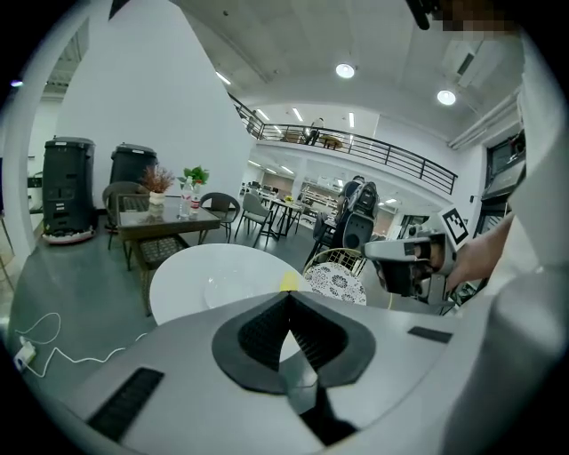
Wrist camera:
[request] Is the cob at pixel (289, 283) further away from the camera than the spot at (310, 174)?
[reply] No
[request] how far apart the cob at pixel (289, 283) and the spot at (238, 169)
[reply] 3.53 meters
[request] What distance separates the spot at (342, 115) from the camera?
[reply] 4.64 meters
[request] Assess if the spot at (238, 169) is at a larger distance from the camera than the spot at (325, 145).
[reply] No
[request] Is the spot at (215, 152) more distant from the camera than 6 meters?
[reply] No
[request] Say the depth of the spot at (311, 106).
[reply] 4.79 meters
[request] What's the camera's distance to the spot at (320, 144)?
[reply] 4.71 meters
